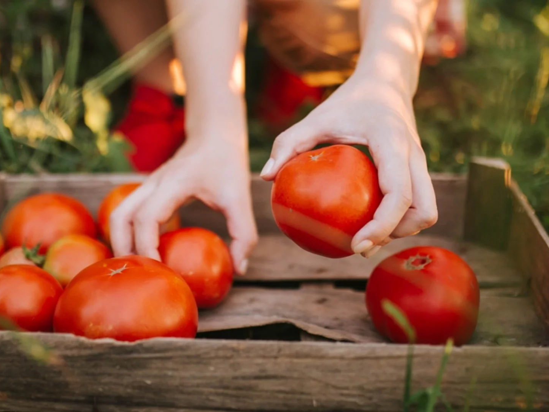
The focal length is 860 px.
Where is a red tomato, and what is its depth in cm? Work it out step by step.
Position in the image: (127, 301)
Endpoints: (57, 303), (193, 301)
Span in the image = √((193 − 57)² + (303 − 301)²) = 136 px
True span ≈ 9.3 cm
Distance from the camera = focal length × true span / span in the image = 860 × 9.3 / 136 = 58.8 cm
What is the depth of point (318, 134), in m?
0.61
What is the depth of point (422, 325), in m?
0.61
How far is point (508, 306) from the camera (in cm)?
67.8
